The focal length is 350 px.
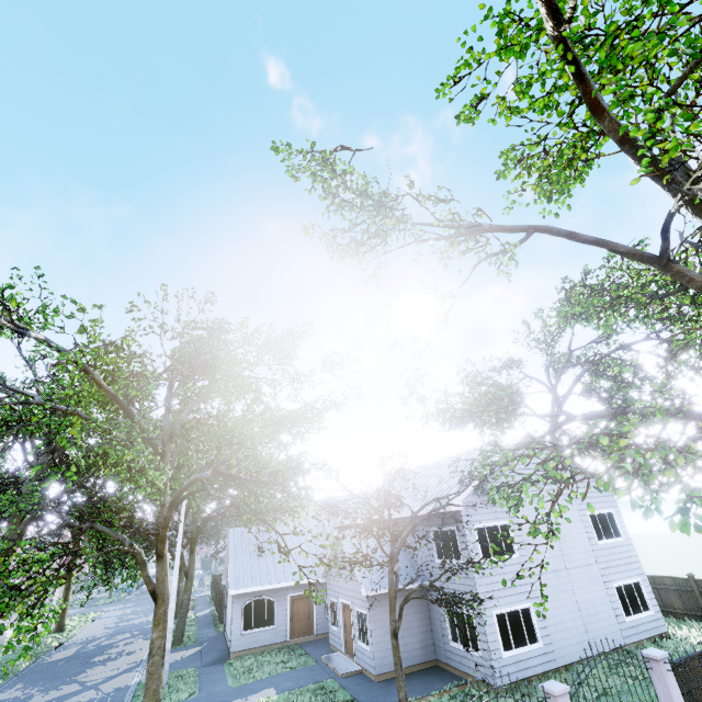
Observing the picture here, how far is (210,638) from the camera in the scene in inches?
914

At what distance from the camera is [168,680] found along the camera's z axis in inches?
674

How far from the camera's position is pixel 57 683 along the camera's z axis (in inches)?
737

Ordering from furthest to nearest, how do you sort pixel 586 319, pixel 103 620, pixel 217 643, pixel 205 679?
1. pixel 103 620
2. pixel 217 643
3. pixel 205 679
4. pixel 586 319

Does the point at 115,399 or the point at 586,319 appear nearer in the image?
the point at 586,319

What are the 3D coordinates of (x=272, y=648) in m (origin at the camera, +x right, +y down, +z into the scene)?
(-4.47, 16.97, 20.00)

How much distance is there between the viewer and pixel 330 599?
1969 centimetres

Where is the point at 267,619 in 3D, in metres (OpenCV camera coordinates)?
(-4.91, 15.70, 20.55)

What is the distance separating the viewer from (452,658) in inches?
573

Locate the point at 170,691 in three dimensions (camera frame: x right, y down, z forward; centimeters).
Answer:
(-818, 1544, 1591)

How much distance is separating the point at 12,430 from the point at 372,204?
12424 millimetres

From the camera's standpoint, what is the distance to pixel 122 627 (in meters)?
31.0

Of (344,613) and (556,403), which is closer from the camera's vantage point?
(344,613)

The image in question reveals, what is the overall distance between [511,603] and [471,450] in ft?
27.6

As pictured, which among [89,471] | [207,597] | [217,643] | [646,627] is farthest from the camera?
[207,597]

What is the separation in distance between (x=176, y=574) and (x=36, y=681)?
10.7 metres

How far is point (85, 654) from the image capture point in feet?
78.3

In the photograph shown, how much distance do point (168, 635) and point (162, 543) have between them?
9.41 m

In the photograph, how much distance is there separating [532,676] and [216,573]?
232 ft

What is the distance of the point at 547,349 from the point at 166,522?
34.7 m

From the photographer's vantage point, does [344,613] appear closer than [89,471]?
Yes

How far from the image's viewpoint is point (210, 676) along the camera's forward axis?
17266 mm

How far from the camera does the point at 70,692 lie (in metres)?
17.3
